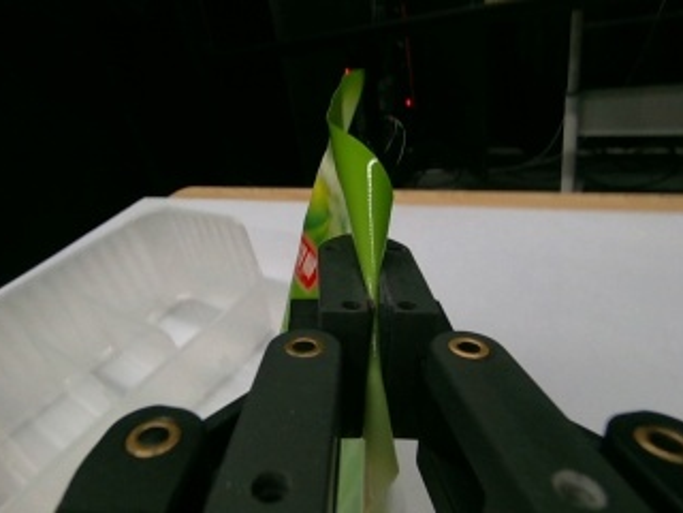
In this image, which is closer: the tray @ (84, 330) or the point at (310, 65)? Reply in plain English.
Out of the tray @ (84, 330) and the point at (310, 65), closest to the camera is the tray @ (84, 330).
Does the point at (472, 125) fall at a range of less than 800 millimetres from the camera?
no
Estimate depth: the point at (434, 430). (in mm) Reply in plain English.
From where the picture was taken, the point at (434, 430) is about 75 millimetres away.
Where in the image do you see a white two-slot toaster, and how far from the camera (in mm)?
No white two-slot toaster in view, so I can't say.
